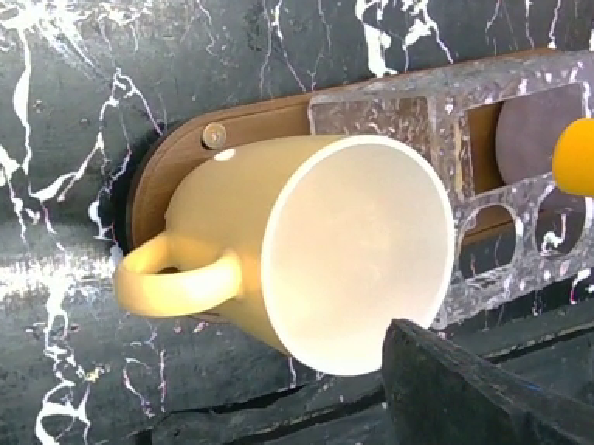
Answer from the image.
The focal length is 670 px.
Depth check: is the surface at 475,282 in front of the surface at 182,414 from the camera's point of view?
Answer:
yes
Quick one: the surface at 372,317 nearer the lens than the surface at 252,261?
Answer:
no
Is the surface at 348,389 nearer the camera than the surface at 31,163, or is it the reverse?
Answer:
The surface at 31,163.
